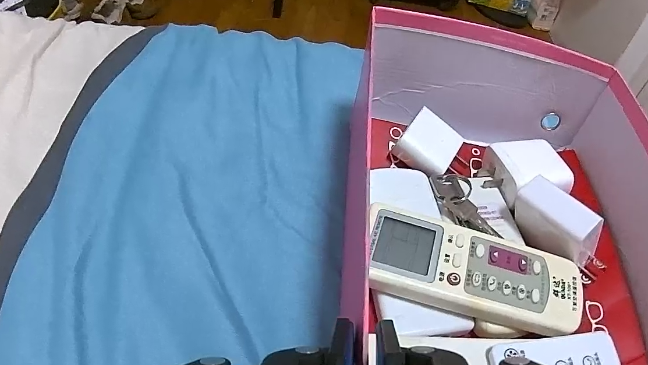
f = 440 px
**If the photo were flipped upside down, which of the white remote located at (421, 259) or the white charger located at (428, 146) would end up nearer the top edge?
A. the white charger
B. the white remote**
B. the white remote

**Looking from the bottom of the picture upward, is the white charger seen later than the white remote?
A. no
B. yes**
B. yes

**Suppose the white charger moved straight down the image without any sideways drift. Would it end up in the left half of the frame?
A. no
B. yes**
A. no

